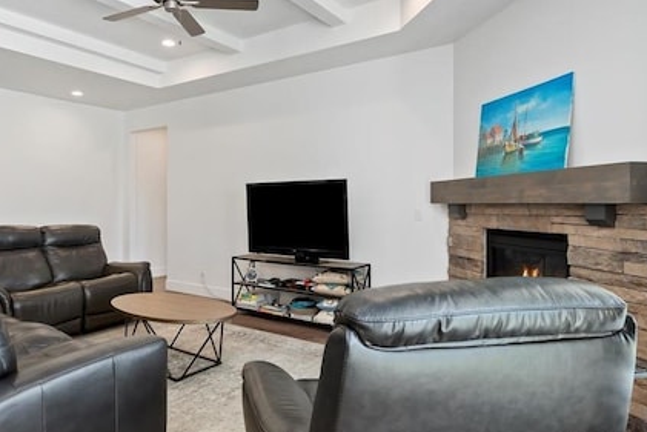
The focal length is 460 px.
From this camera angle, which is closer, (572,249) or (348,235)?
(572,249)

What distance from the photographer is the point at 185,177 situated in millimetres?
5856

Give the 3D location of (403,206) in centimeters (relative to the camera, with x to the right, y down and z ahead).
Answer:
(72, -9, 439)

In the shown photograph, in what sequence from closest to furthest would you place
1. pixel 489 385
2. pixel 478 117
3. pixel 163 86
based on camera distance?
pixel 489 385 < pixel 478 117 < pixel 163 86

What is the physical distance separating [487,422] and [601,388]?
0.30 m

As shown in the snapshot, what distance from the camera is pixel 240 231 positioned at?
5398 mm

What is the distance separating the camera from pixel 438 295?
3.50 ft

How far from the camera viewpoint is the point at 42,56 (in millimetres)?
4053

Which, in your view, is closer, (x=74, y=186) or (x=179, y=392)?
(x=179, y=392)

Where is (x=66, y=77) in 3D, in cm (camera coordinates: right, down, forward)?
(-287, -155, 474)

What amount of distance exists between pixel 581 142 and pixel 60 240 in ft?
14.6

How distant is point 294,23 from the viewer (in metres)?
4.21

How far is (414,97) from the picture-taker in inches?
170

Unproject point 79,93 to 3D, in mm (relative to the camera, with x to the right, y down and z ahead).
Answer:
(-3118, -1568, 5424)

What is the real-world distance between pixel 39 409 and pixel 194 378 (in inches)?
64.8

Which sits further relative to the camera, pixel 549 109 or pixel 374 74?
pixel 374 74

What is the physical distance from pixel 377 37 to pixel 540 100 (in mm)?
1458

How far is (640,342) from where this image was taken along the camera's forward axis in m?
2.37

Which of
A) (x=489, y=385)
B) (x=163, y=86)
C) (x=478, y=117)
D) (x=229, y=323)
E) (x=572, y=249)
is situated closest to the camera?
(x=489, y=385)

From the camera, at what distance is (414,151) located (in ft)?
14.2

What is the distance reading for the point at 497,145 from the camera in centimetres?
345

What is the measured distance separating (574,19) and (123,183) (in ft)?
19.5

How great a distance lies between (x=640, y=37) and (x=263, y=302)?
3676 mm
